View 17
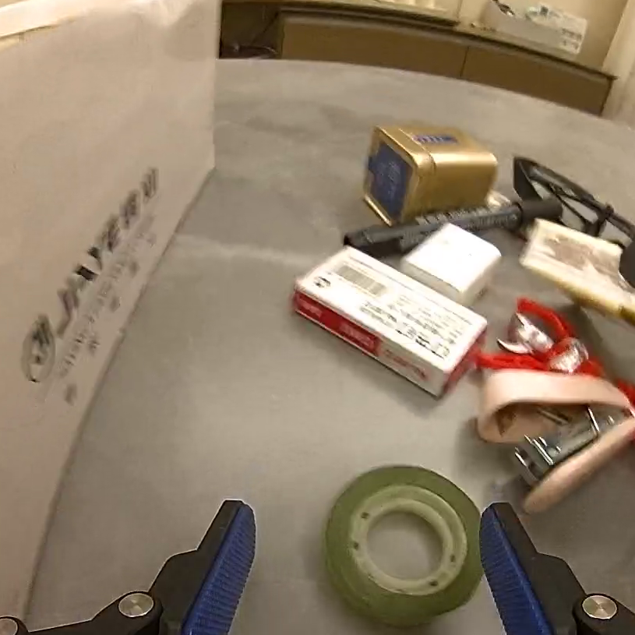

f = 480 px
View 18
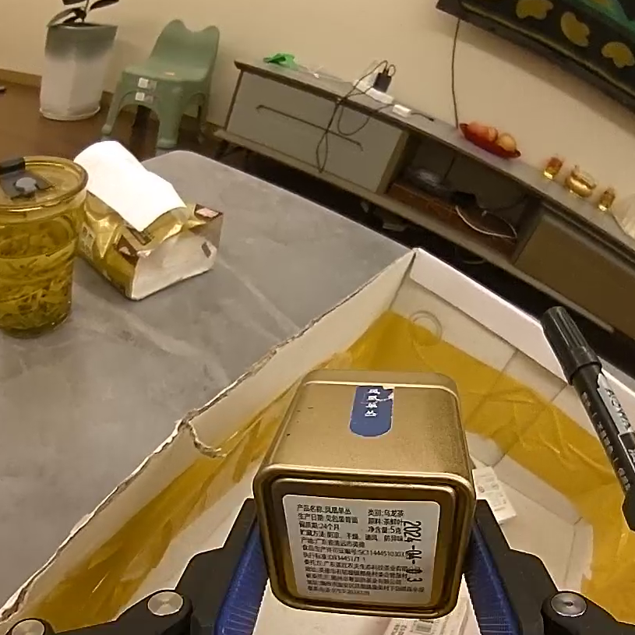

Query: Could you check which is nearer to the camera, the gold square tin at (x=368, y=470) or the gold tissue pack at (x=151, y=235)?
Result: The gold square tin.
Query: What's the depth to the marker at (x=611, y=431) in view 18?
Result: About 15.9 cm.
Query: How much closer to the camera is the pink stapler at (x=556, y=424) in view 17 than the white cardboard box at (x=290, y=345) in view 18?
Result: 3.2 cm.
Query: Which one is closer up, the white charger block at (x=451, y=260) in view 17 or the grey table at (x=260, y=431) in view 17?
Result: The grey table.
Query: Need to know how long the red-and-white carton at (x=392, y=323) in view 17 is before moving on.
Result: About 7.2 cm.
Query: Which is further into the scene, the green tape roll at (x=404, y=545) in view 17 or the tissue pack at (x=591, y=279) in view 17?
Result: The tissue pack.
